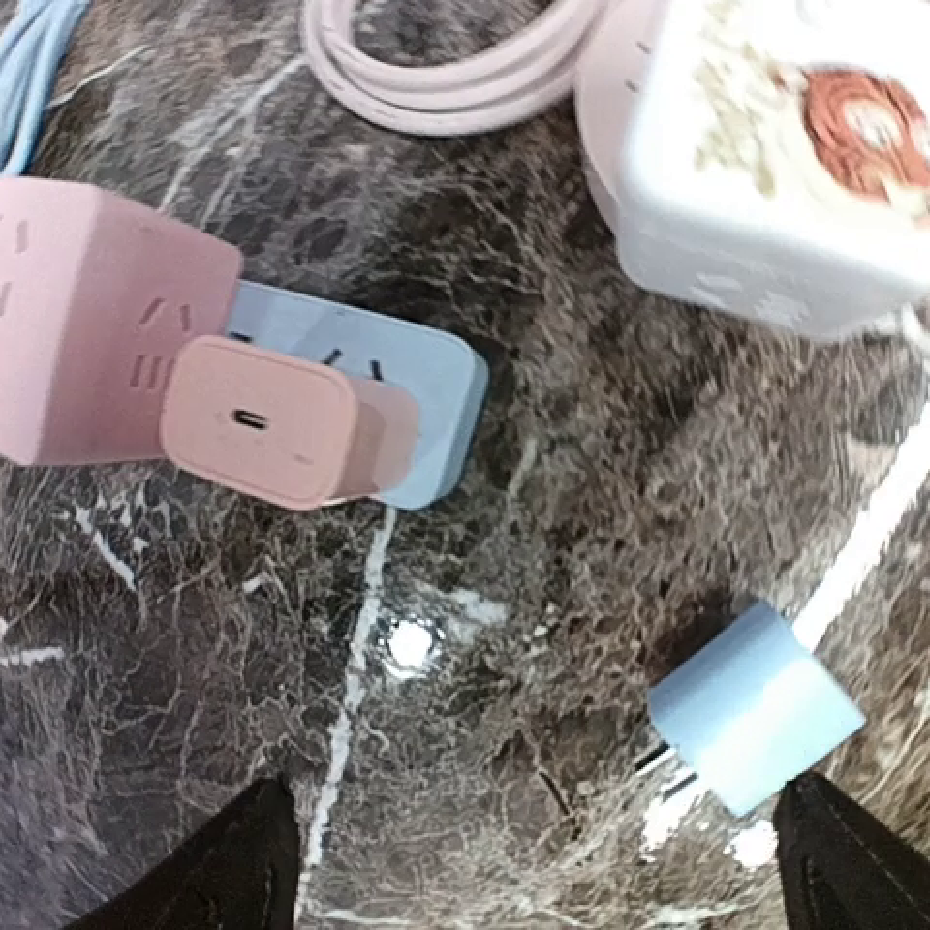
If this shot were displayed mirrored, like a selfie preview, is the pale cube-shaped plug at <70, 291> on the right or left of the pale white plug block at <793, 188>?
right
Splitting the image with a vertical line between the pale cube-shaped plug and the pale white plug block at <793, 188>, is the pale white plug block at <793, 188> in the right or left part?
right
